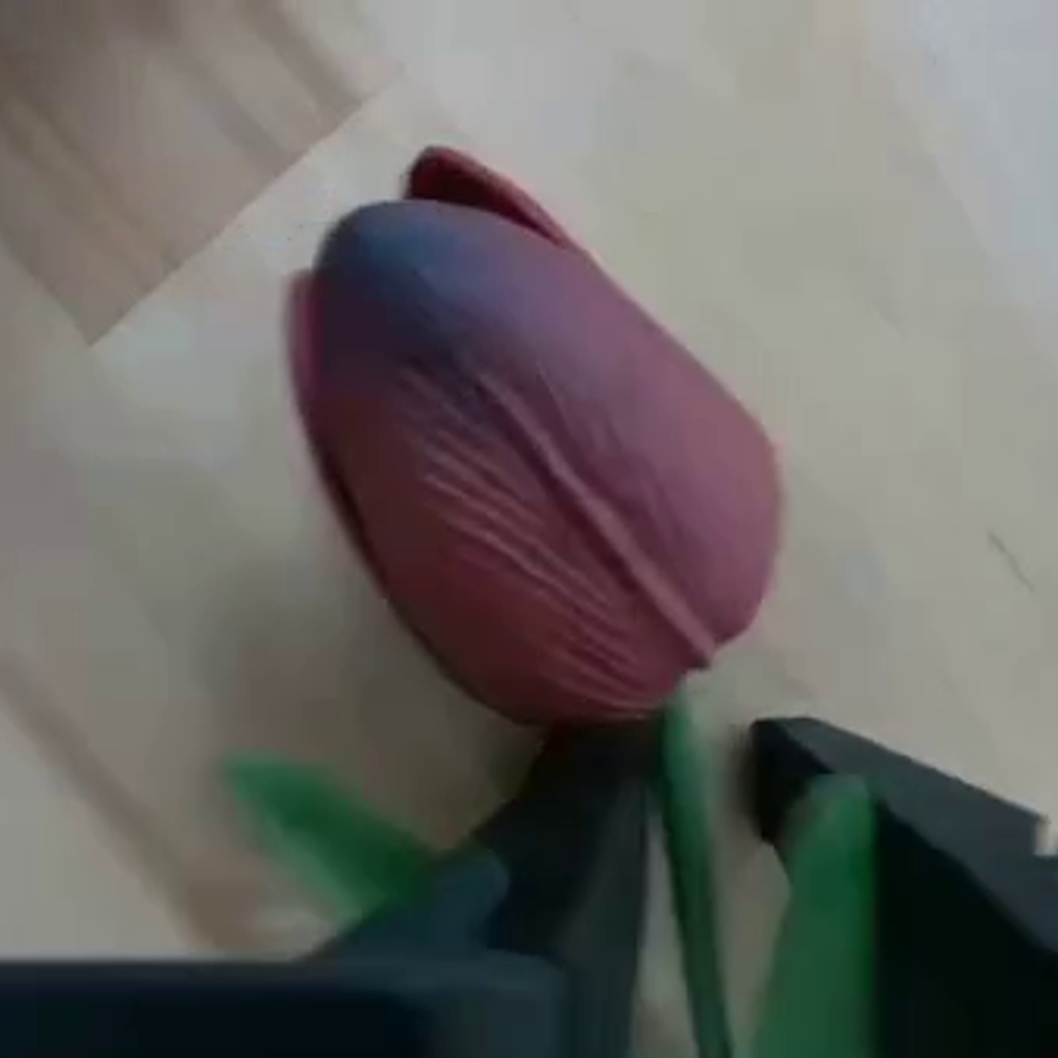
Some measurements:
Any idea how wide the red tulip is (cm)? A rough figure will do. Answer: 3
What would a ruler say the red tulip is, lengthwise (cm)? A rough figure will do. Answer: 5
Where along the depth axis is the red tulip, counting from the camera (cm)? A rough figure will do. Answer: 8
